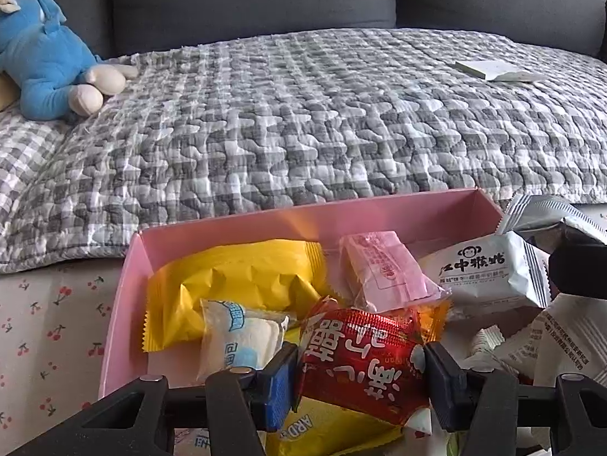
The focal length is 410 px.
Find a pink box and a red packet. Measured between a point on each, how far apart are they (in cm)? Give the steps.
Pink box: at (429, 221), depth ≈ 30.5 cm
Red packet: at (362, 360), depth ≈ 12.2 cm
Difference across the image ≈ 7.5 cm
Depth difference = 30.5 − 12.2 = 18.3 cm
Total distance = √(difference across the image² + depth difference²) = √(7.5² + 18.3²) = 19.8 cm
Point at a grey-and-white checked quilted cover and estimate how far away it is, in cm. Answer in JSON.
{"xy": [313, 116], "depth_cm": 34.8}
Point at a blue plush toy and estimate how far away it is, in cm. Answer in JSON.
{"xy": [56, 71], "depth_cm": 42.1}
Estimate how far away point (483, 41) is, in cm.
67.2
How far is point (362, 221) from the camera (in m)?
0.29
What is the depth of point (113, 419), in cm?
7.3
